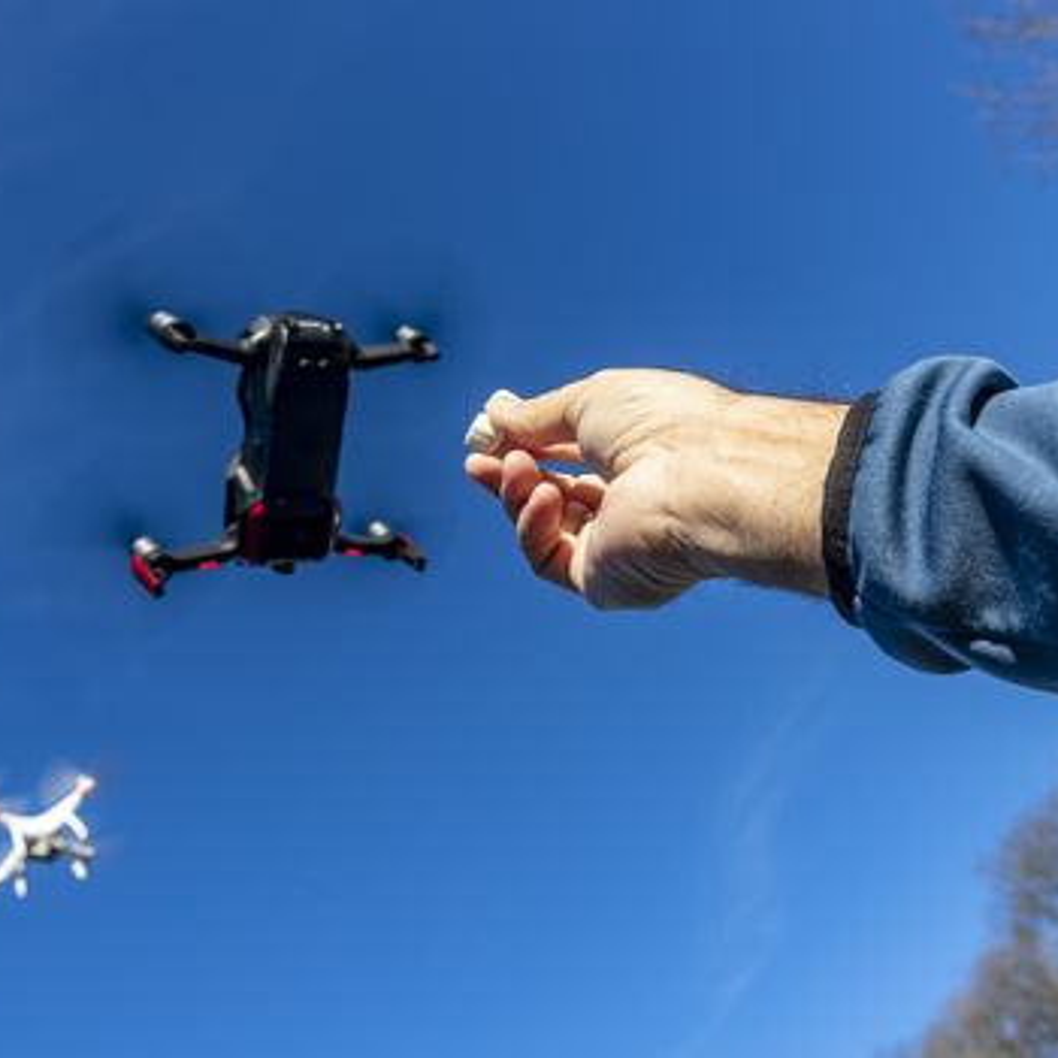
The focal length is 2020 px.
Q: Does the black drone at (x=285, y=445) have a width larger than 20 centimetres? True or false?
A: false
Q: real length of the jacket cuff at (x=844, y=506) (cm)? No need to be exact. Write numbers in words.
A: seven centimetres
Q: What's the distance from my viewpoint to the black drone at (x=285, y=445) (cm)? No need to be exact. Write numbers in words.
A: one hundred twenty-nine centimetres
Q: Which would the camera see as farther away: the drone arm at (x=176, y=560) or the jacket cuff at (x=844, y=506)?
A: the drone arm
